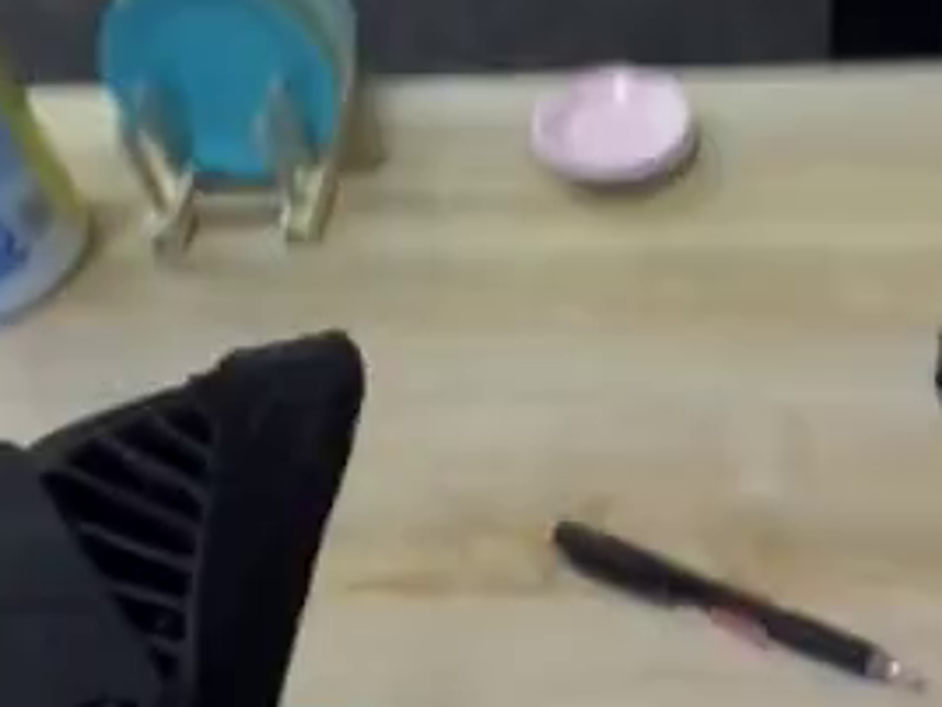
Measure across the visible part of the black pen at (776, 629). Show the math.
Physical size: about 14.3 cm
Endpoints: (555, 538), (921, 689)
Size in the image = sqrt((921 - 555)^2 + (689 - 538)^2) = 396 px
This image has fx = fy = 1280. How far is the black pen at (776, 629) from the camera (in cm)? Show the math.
Distance = focal length * physical size / size in the image = 1280 * 14.3 / 396 = 46.2 cm
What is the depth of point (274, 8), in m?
0.59
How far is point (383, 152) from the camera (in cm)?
66.7
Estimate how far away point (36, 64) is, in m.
2.28
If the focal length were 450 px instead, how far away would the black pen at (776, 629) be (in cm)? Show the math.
Distance = focal length * physical size / size in the image = 450 * 14.3 / 396 = 16.2 cm
